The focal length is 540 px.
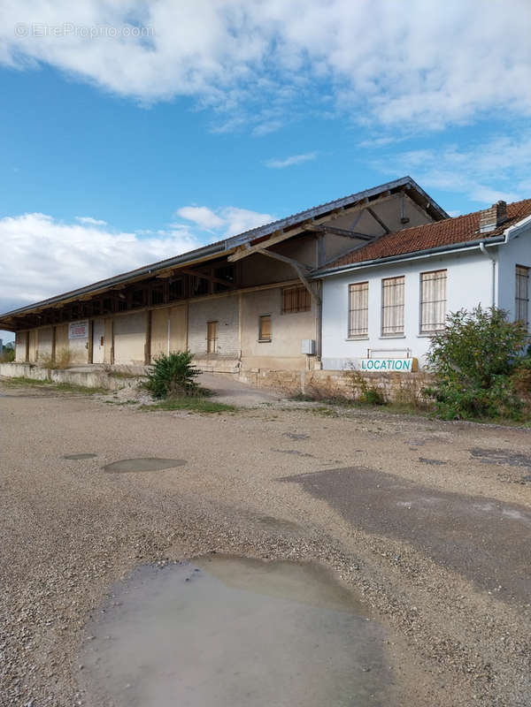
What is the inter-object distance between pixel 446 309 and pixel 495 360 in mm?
2679

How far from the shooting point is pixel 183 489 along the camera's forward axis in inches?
212

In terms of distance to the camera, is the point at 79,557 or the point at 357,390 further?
the point at 357,390

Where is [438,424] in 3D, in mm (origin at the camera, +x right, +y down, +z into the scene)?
(3275, 1348, 10180)

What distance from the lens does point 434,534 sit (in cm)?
407

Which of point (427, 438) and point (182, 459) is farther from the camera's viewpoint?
point (427, 438)

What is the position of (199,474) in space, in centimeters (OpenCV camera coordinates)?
(-74, 136, 607)

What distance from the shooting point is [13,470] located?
245 inches

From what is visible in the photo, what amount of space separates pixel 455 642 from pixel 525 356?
33.2ft

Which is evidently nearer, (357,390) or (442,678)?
(442,678)

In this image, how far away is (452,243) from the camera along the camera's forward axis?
13.0 metres

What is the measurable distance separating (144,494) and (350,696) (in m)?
3.34

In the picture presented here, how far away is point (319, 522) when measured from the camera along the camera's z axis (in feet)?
14.3

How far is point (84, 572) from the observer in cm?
336

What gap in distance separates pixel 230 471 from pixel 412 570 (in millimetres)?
3085

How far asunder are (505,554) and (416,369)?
10524 millimetres

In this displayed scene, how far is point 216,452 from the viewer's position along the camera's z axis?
24.2 feet

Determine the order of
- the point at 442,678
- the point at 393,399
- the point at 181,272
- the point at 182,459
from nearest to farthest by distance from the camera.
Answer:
the point at 442,678 → the point at 182,459 → the point at 393,399 → the point at 181,272

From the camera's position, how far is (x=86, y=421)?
10711 mm

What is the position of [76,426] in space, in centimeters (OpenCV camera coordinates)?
(-354, 137, 1006)

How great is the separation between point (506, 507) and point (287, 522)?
1.95 m

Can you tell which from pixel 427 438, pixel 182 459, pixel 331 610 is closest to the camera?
pixel 331 610

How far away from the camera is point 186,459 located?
695cm
